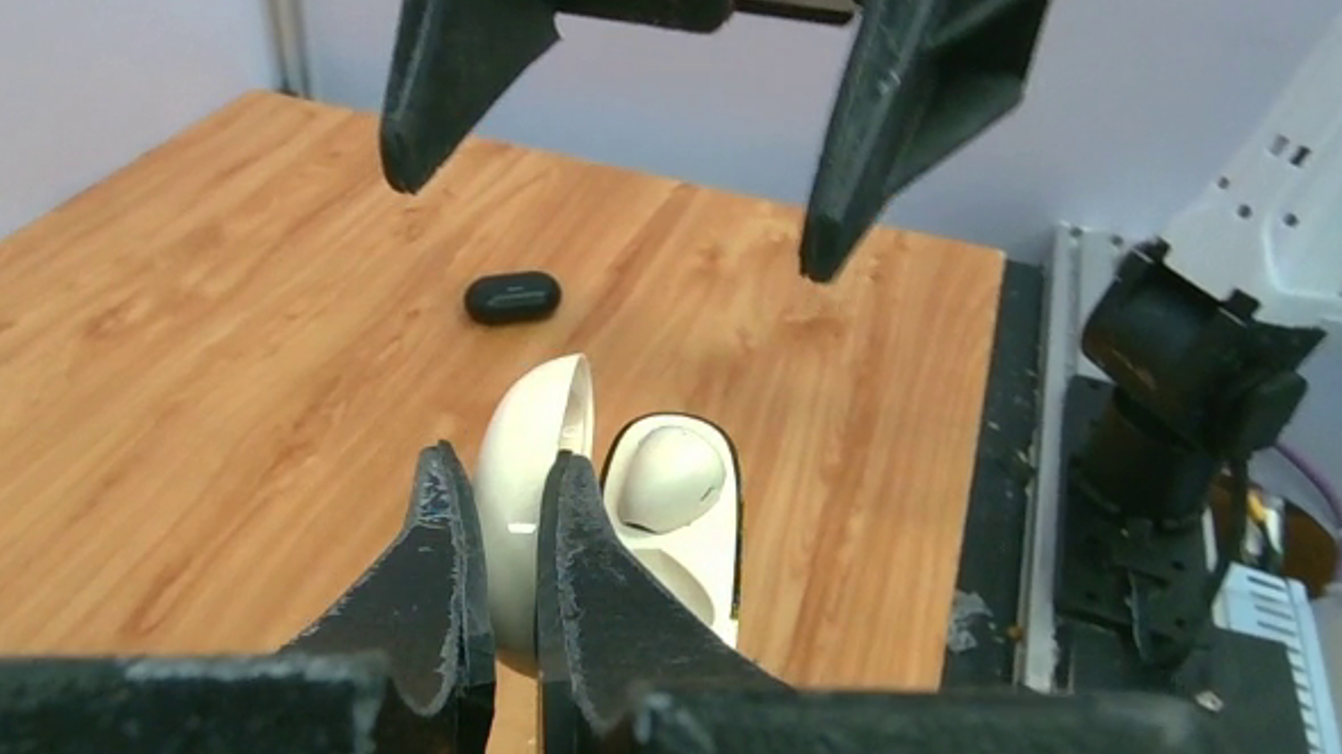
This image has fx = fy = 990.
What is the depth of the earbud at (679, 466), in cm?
16.7
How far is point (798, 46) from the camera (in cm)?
79.3
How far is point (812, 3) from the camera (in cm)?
20.7
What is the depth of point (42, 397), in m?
0.608
